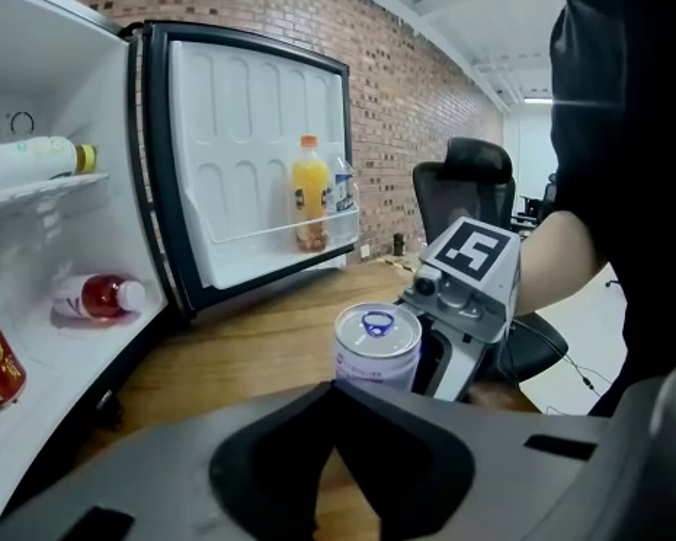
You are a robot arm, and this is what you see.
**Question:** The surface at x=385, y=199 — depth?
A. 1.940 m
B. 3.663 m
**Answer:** A. 1.940 m

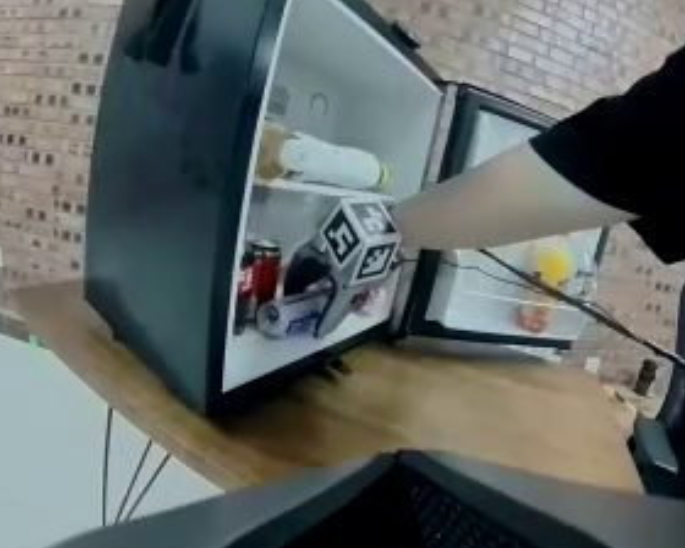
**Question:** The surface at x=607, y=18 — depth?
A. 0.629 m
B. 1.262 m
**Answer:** B. 1.262 m

